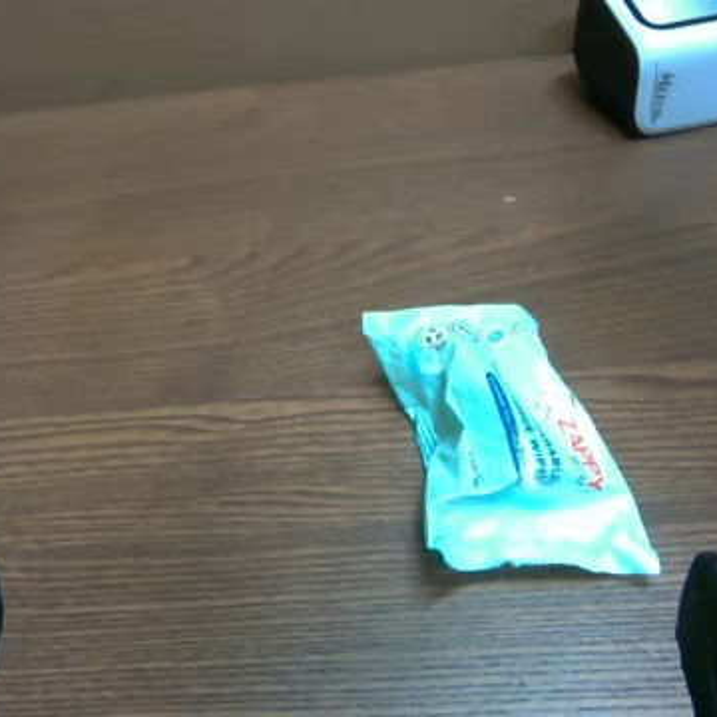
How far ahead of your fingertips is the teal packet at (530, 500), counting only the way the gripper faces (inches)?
4.6

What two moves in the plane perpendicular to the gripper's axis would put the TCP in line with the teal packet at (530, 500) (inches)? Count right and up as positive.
2.9, -3.0

